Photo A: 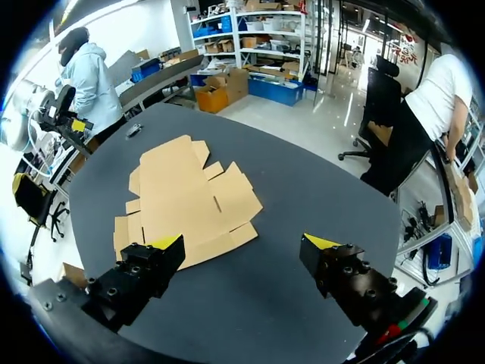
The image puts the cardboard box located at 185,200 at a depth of 35cm.
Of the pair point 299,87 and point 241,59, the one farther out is point 241,59.
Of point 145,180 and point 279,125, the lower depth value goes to point 145,180.
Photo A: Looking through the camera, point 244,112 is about 190cm away.
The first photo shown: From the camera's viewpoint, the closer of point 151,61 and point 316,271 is point 316,271.
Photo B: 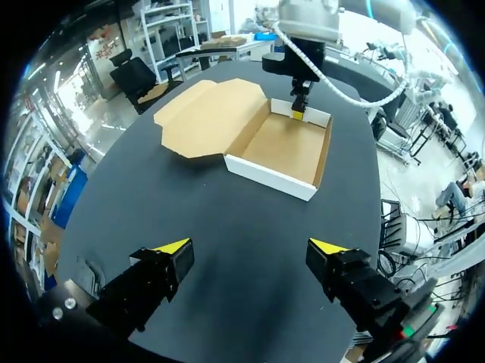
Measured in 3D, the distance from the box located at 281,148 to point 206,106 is 17cm.
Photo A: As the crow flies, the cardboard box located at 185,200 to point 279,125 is 162cm.
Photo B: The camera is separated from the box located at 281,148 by 30cm.
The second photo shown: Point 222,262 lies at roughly 20cm from the camera.
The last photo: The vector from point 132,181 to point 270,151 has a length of 29cm.
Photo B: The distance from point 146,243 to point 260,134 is 30cm.
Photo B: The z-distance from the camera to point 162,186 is 26cm.
